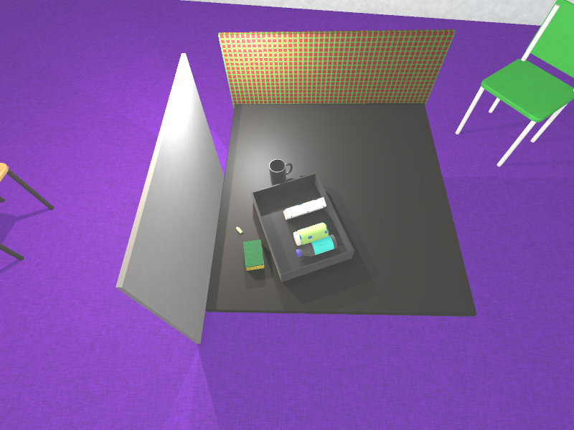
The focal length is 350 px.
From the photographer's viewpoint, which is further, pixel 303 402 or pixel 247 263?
pixel 303 402

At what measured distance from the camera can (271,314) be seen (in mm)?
1975

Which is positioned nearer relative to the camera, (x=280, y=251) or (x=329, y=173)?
(x=280, y=251)

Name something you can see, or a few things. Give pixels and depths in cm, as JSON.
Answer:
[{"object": "mug", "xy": [277, 168], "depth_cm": 157.5}, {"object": "sponge", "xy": [253, 254], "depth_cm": 137.3}, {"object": "bottle", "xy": [318, 246], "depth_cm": 136.2}]

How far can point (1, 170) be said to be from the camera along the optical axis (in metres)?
1.972

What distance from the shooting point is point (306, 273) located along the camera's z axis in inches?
53.67

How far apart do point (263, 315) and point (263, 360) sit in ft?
0.776

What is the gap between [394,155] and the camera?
1655 mm

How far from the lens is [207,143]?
2026 mm

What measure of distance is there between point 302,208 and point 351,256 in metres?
0.277

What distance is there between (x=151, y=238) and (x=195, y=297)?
64.6 cm

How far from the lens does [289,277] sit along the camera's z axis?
1.341 m

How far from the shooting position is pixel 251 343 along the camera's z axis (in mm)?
1900

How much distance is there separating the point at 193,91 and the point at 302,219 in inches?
34.74

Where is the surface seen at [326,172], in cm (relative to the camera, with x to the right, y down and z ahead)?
(18.3, -20.0, 161.6)

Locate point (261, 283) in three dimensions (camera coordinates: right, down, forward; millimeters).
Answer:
(-100, 269, 1354)

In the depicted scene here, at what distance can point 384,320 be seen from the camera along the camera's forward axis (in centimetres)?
194.1

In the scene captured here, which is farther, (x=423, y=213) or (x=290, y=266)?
(x=423, y=213)
